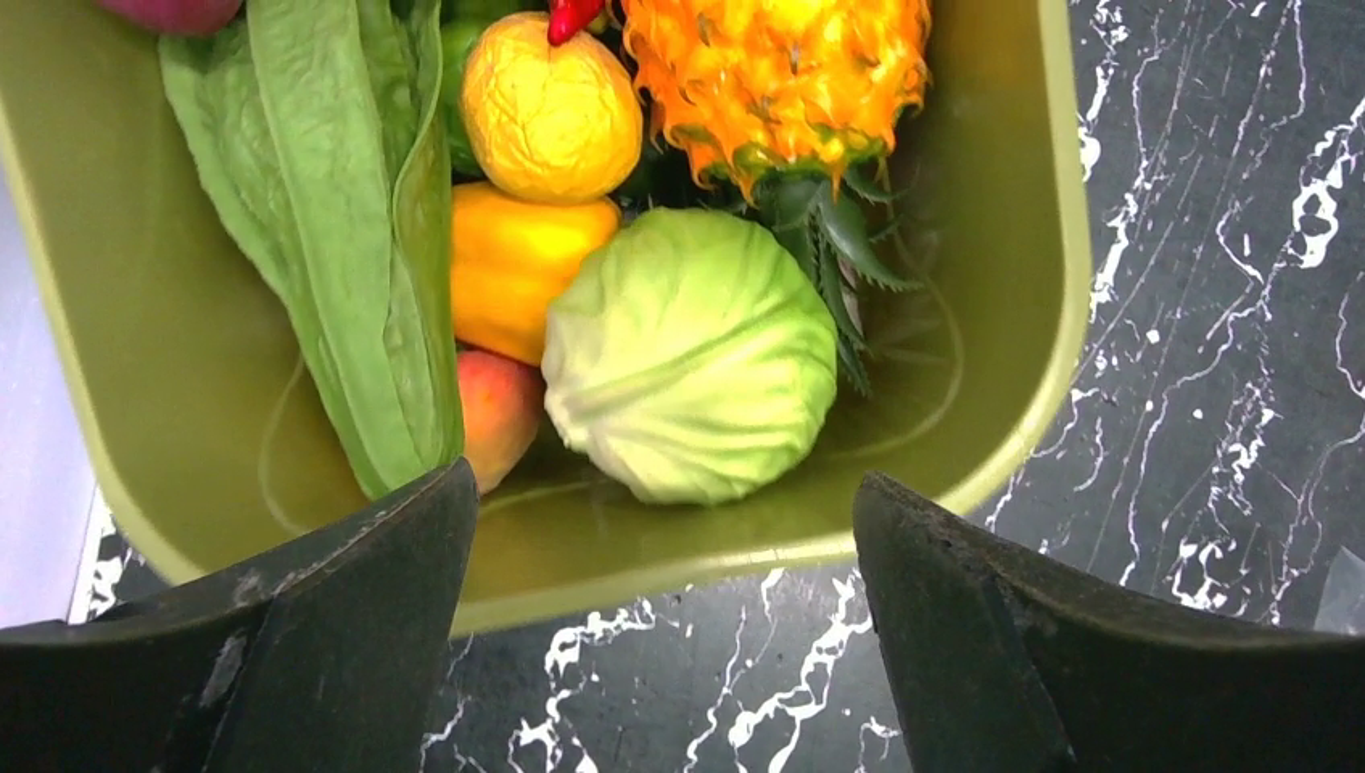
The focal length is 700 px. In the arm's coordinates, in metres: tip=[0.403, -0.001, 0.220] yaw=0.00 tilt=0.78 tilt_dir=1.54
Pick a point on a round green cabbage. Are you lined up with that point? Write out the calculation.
Round green cabbage: pixel (689, 330)
Going straight down, the gripper lands at: (658, 436)
Gap right in the picture ≈ 0.009 m
Gap up in the picture ≈ 0.031 m
Picture right, in the arm's axes = (cos(yaw), sin(yaw)) = (cos(0.00), sin(0.00)) = (1.000, 0.000)
Picture up, in the arm's axes = (-sin(yaw), cos(yaw)) = (0.000, 1.000)
Move = gap right · picture right + gap up · picture up = 0.009 · (1.000, 0.000) + 0.031 · (0.000, 1.000) = (0.009, 0.031) m
Target = tip + move = (0.403, -0.001) + (0.009, 0.031) = (0.412, 0.030) m
Length of the move = √(0.009² + 0.031²) = 0.032 m
Lined up (within 0.02 m)? 0.032 ≥ 0.02, so no
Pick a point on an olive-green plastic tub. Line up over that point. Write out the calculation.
Olive-green plastic tub: pixel (163, 310)
Going straight down, the gripper lands at: (658, 436)
Gap right in the picture ≈ -0.154 m
Gap up in the picture ≈ 0.038 m
Picture right, in the arm's axes = (cos(yaw), sin(yaw)) = (cos(0.00), sin(0.00)) = (1.000, 0.000)
Picture up, in the arm's axes = (-sin(yaw), cos(yaw)) = (0.000, 1.000)
Move = gap right · picture right + gap up · picture up = -0.154 · (1.000, 0.000) + 0.038 · (0.000, 1.000) = (-0.154, 0.038) m
Target = tip + move = (0.403, -0.001) + (-0.154, 0.038) = (0.249, 0.037) m
Length of the move = √((-0.154)² + 0.038²) = 0.159 m
Lined up before moving (within 0.02 m)? 0.159 ≥ 0.02, so no
